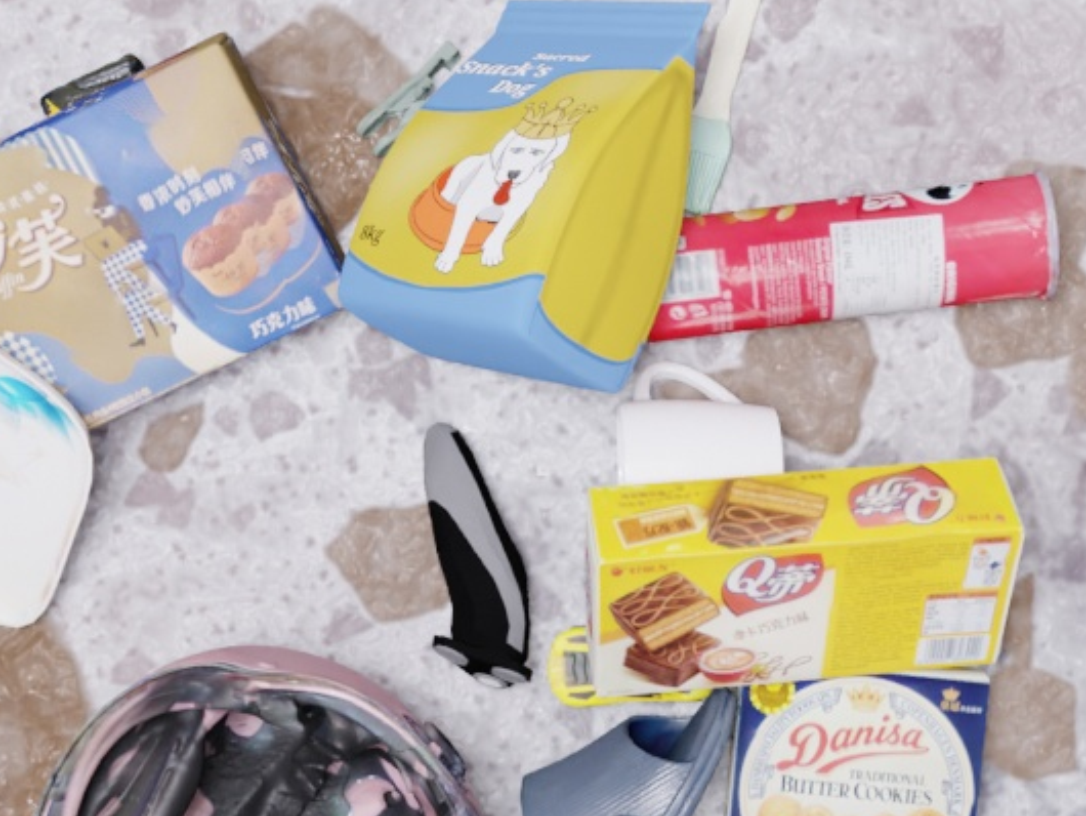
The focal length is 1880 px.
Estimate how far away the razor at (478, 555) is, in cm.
108.4
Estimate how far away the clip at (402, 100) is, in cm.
108.0
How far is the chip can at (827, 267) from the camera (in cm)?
105.5
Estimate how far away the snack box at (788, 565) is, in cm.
103.2
